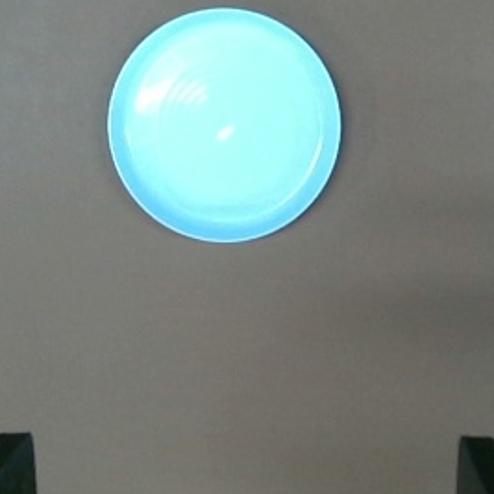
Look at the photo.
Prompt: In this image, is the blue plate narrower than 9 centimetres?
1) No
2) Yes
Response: 1)

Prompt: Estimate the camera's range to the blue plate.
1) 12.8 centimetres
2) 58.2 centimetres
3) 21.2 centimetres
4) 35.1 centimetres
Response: 2)

